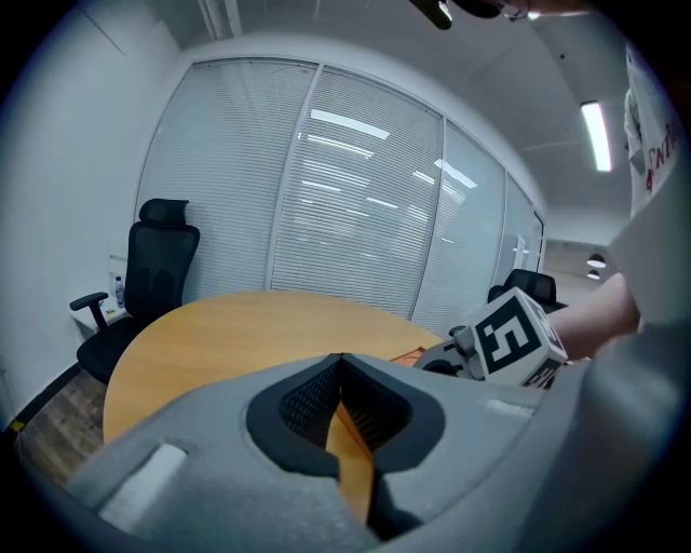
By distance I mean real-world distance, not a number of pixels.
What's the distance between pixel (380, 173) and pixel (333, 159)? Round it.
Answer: around 34 cm
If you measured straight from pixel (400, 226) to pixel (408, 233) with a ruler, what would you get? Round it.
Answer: around 9 cm
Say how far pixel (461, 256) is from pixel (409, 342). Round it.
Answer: around 121 cm
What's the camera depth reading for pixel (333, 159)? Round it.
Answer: around 92 cm
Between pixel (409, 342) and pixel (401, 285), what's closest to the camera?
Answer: pixel (409, 342)
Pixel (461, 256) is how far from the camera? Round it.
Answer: around 131 cm
